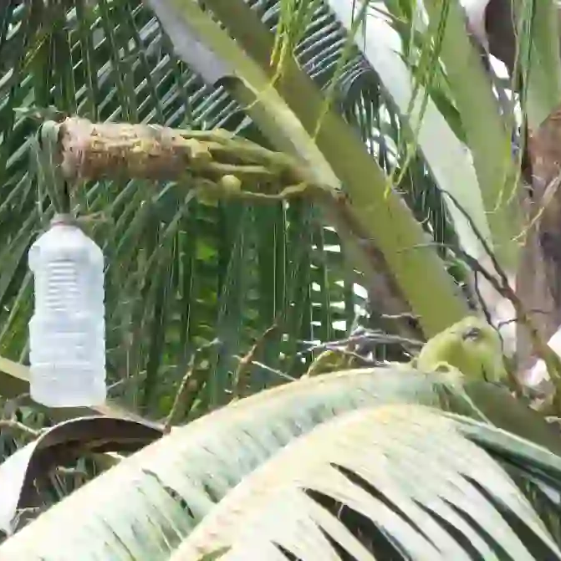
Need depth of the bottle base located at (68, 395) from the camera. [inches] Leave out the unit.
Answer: 98.9
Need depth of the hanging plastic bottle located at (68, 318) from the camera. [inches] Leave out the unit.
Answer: 99.7
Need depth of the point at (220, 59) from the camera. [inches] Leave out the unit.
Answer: 93.8
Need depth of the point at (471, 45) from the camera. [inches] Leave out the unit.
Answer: 95.5
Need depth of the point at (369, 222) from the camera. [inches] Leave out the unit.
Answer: 90.0
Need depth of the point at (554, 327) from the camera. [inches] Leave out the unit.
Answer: 92.5
